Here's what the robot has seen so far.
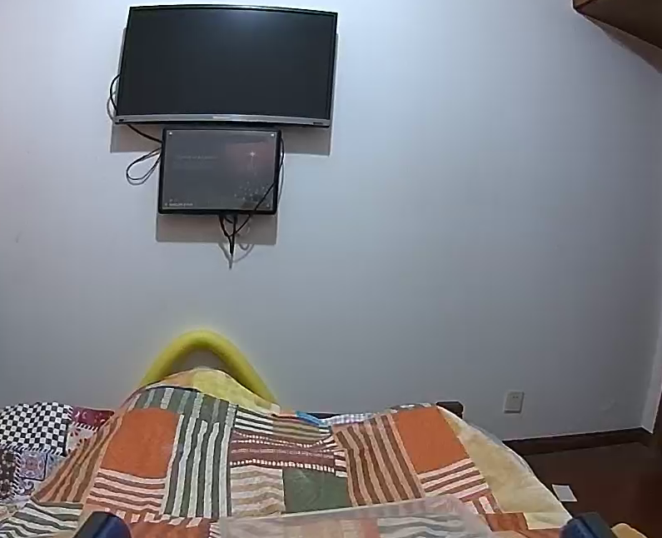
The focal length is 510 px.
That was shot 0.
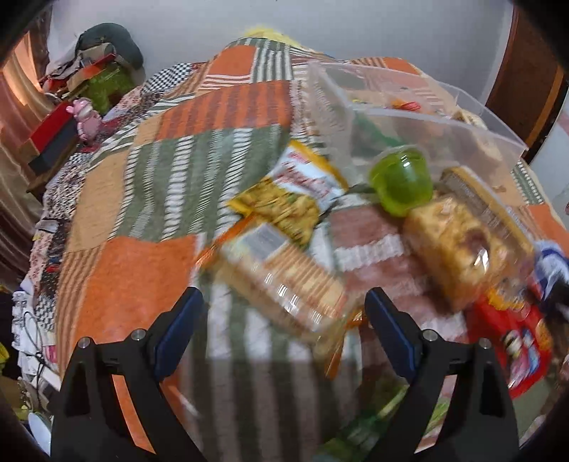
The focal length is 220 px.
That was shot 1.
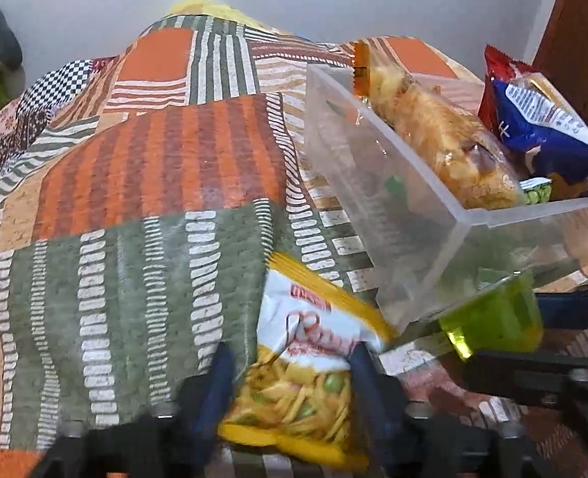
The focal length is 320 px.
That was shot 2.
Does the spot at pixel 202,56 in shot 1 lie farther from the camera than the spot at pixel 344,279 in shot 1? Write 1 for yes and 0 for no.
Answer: 1
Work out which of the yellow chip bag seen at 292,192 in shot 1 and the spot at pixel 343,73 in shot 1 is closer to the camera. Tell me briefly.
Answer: The yellow chip bag seen at 292,192 in shot 1 is nearer.
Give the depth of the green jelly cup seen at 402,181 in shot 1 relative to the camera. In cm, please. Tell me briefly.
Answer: It's roughly 13cm from the lens.
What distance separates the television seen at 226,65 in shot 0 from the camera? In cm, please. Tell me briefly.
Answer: I'd say 162cm.
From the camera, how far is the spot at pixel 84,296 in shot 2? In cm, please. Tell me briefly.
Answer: I'd say 14cm.
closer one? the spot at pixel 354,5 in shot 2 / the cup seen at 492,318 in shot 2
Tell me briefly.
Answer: Going with the cup seen at 492,318 in shot 2.
